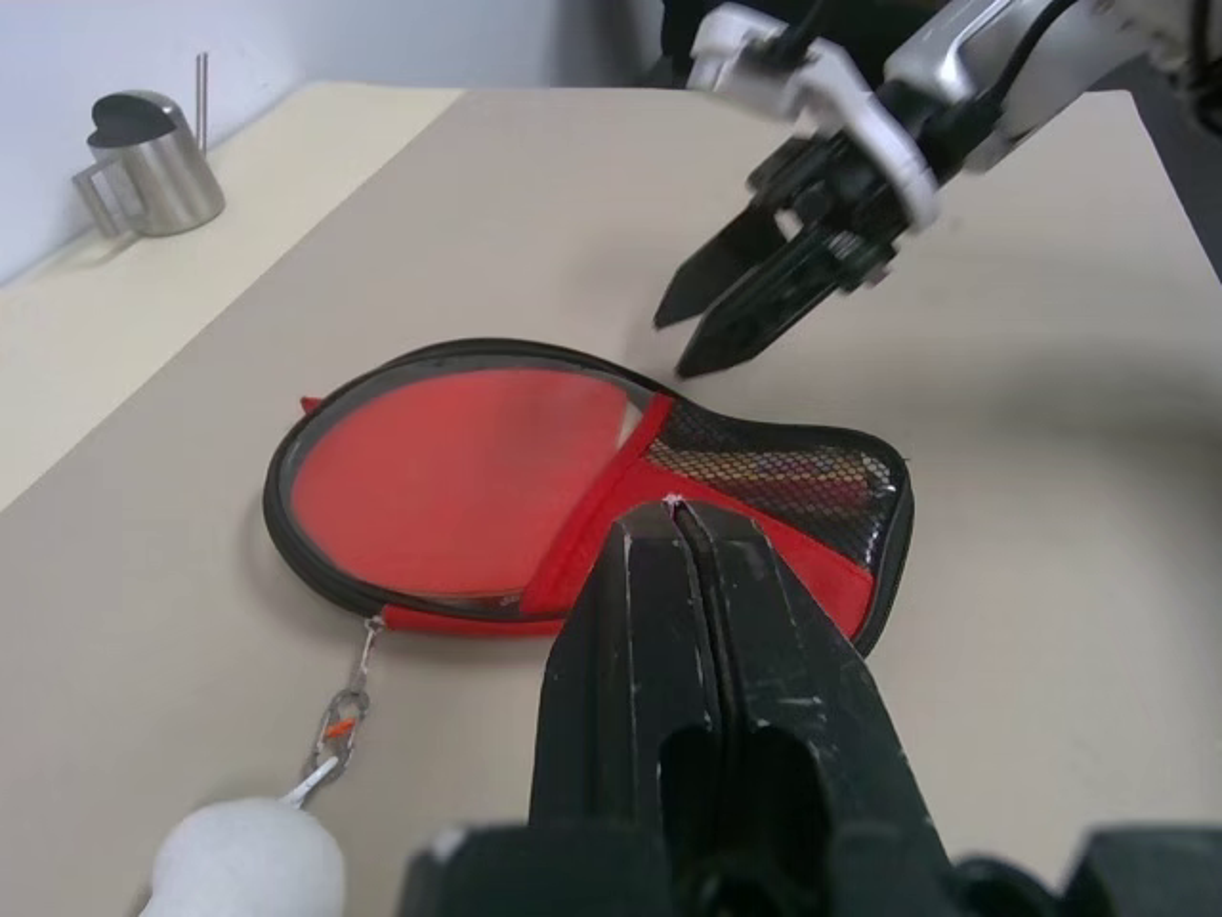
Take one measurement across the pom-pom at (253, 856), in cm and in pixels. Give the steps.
True size ~ 5.3 cm
Edges: (155, 856), (342, 856)
Size in the image = 342 - 155 = 187 px
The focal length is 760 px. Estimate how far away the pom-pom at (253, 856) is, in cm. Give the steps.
Depth = focal length * true size / size in the image = 760 * 5.3 / 187 = 21.5 cm
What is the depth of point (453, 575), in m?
0.292
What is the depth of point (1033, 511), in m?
0.310
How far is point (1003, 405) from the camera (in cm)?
35.4
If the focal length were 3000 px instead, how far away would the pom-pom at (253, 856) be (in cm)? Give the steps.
Depth = focal length * true size / size in the image = 3000 * 5.3 / 187 = 85.0 cm
